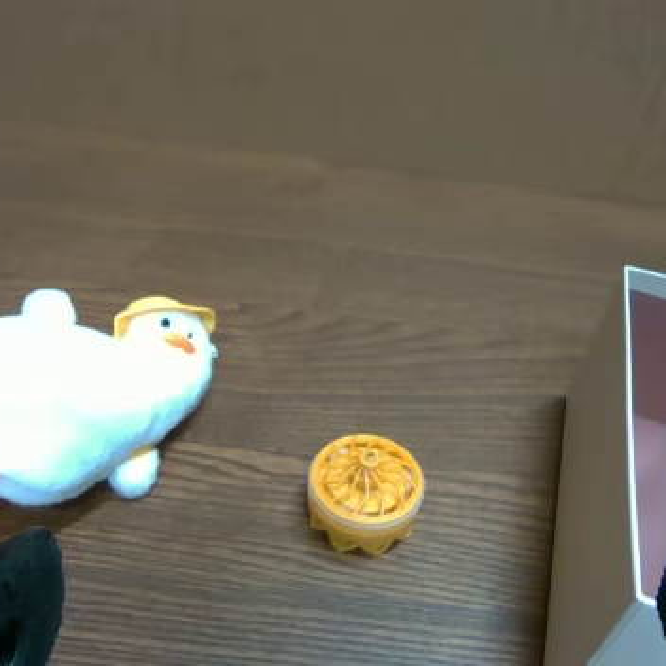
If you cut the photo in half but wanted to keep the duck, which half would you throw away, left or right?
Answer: right
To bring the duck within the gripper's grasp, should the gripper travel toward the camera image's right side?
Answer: no
